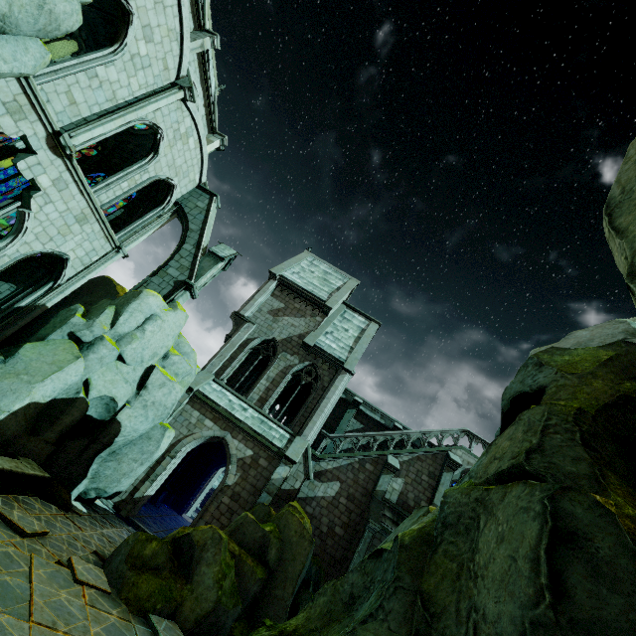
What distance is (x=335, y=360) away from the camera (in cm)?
2081

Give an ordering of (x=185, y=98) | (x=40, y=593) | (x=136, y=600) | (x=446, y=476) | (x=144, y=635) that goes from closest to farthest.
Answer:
(x=40, y=593)
(x=144, y=635)
(x=136, y=600)
(x=185, y=98)
(x=446, y=476)

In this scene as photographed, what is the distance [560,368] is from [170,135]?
61.9 feet

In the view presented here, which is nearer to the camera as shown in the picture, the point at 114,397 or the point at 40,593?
the point at 40,593

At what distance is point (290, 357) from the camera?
818 inches

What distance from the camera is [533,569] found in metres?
2.66

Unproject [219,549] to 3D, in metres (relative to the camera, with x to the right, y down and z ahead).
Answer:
(-3.17, 7.40, 10.18)

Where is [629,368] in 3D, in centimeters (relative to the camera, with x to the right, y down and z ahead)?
(525, 85, 536)

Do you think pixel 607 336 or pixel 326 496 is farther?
pixel 326 496

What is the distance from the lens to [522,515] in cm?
315

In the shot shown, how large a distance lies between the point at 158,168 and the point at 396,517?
22279 millimetres

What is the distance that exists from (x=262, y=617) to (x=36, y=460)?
9.34 metres

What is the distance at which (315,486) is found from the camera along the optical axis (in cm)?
1772

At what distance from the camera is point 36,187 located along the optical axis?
12375 millimetres

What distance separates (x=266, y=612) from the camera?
1102cm

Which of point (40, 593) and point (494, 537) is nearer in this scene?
point (494, 537)

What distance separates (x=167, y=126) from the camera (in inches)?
622

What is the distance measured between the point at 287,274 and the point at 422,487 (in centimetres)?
1649

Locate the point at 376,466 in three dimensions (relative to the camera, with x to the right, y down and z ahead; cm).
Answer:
(343, 876, 1875)

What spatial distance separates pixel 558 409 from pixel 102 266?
1878cm

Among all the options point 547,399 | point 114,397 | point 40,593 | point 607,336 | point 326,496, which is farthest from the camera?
point 326,496

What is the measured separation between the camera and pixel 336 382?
20.0 metres

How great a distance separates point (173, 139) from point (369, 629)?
65.2 ft
